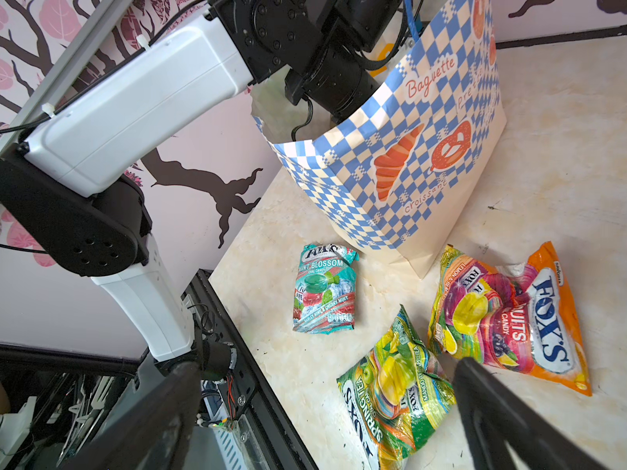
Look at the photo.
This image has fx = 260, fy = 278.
How should the jaws travel relative to themselves to get to the green packet at (395, 389)? Roughly is fine.
Answer:
3 in to the right, 8 in down, 5 in forward
With respect to the gripper, is the yellow-orange packet at (505, 315) located on the left or on the right?
Answer:
right
Is the blue-and-white checked paper bag at (395, 214) less than 11 in from where the fingers end? (yes/no)
Answer:
yes
